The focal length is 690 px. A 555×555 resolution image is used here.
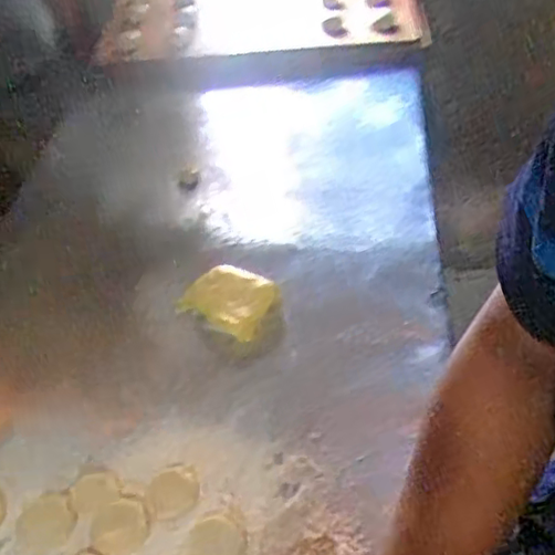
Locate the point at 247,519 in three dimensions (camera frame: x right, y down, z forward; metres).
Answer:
(-0.030, 0.232, 0.654)

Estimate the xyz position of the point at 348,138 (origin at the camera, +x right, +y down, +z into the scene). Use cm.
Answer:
(12.1, -23.9, 120.4)

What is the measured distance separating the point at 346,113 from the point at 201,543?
877 mm

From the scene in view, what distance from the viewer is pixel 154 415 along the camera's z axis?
74.4 centimetres

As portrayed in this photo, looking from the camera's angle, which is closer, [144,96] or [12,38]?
[12,38]

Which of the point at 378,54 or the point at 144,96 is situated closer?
the point at 144,96

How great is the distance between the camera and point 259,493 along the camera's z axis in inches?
26.94

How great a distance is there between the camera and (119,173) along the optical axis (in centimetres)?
100.0

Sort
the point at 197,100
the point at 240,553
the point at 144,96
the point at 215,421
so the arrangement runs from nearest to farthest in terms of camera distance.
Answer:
the point at 240,553, the point at 215,421, the point at 144,96, the point at 197,100

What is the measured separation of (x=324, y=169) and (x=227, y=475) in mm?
623

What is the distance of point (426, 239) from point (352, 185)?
0.172m

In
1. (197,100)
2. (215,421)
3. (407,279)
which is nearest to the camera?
(215,421)

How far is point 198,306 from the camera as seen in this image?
0.848 meters

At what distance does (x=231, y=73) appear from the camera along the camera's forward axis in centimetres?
130.7

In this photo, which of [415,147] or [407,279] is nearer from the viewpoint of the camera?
[407,279]

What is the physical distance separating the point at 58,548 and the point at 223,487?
0.548ft

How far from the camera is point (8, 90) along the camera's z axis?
90.1 cm

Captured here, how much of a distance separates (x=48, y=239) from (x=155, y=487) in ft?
1.204

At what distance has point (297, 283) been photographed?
891 millimetres

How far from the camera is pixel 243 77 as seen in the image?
52.69 inches

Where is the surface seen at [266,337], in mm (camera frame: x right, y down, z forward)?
(-13, 73, 831)

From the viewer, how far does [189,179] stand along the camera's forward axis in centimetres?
107.9

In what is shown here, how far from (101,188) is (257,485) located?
526 millimetres
